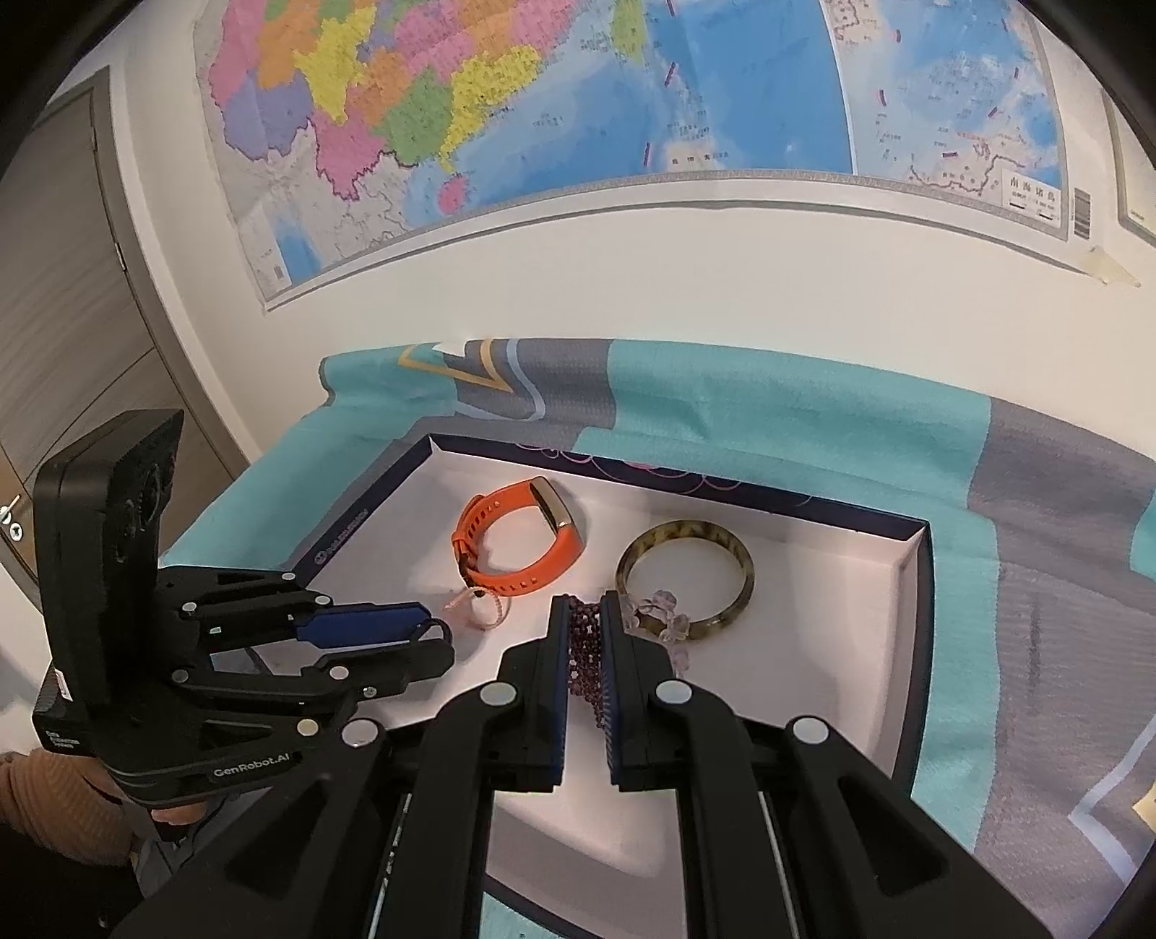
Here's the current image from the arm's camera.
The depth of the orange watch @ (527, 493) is 243 millimetres.
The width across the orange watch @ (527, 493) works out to 62 millimetres.
